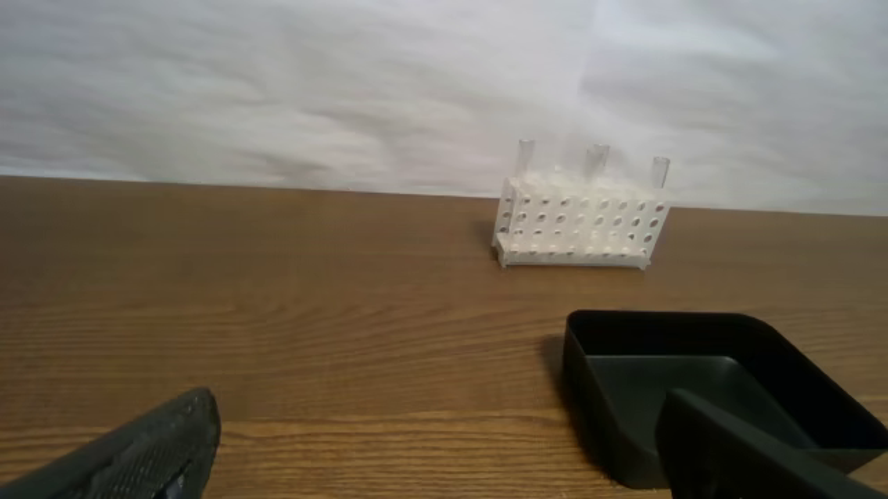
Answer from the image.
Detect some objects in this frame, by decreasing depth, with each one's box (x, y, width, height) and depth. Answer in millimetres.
- clear test tube: [651, 157, 19, 32]; 660 mm
- clear test tube: [515, 140, 21, 37]; 608 mm
- white test tube rack: [493, 140, 177, 129]; 481 mm
- black plastic tray: [563, 310, 325, 178]; 366 mm

